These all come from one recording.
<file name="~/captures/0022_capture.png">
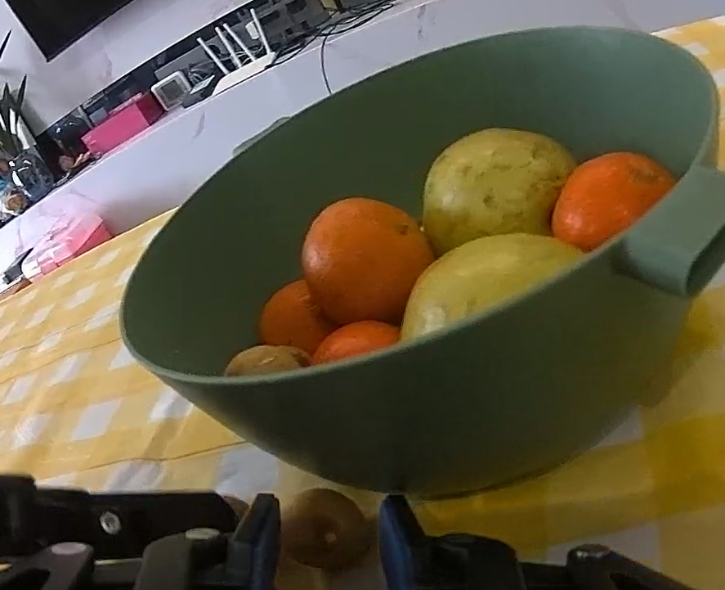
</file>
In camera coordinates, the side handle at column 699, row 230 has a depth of 0.10 meters.
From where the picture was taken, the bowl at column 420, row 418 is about 0.12 meters away.
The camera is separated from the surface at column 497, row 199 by 0.19 meters.
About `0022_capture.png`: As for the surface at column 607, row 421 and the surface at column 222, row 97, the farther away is the surface at column 222, row 97.
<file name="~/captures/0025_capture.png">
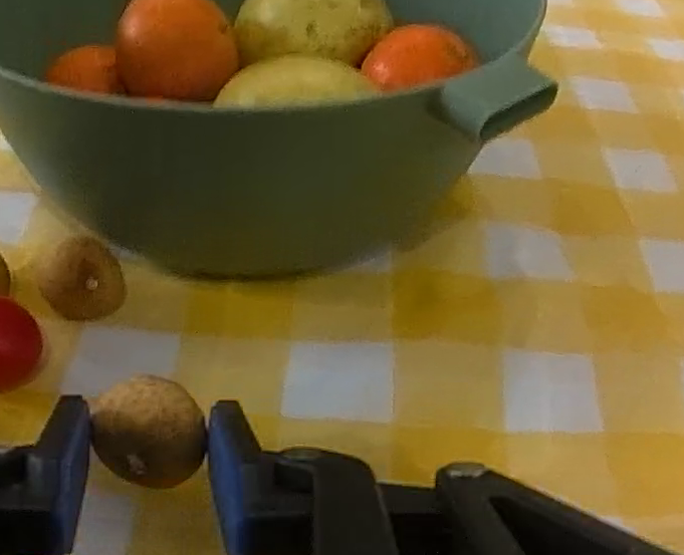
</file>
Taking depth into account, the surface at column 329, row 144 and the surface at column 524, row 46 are 0.06 meters apart.
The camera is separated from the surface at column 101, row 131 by 0.17 meters.
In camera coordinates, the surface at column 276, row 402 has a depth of 0.20 meters.
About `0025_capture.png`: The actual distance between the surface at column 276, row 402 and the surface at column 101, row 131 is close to 0.09 meters.
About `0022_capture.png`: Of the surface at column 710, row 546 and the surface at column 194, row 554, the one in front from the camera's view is the surface at column 194, row 554.
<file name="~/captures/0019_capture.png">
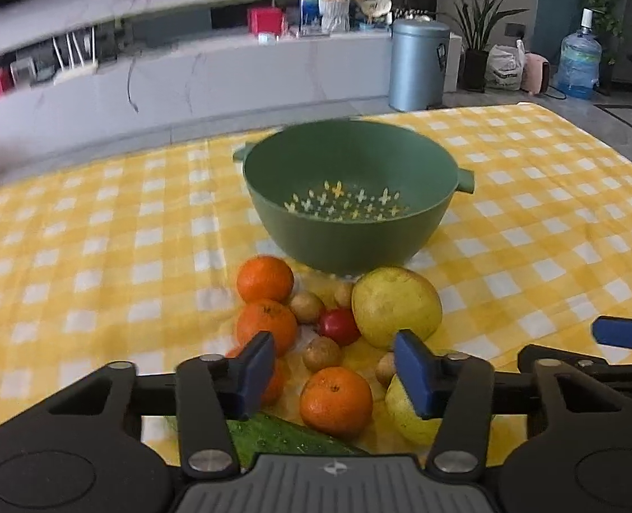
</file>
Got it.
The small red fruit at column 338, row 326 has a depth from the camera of 0.30 meters.
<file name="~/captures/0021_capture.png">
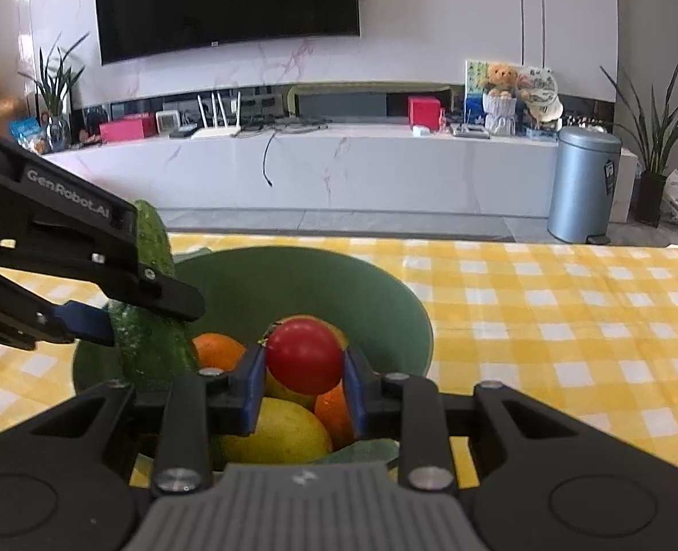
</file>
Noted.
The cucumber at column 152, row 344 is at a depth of 0.19 meters.
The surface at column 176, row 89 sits 1.75 meters from the camera.
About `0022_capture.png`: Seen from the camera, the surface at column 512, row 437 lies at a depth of 0.13 meters.
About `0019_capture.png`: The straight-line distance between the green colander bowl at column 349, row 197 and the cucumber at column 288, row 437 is 0.30 meters.
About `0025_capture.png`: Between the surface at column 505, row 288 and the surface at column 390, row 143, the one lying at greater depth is the surface at column 505, row 288.
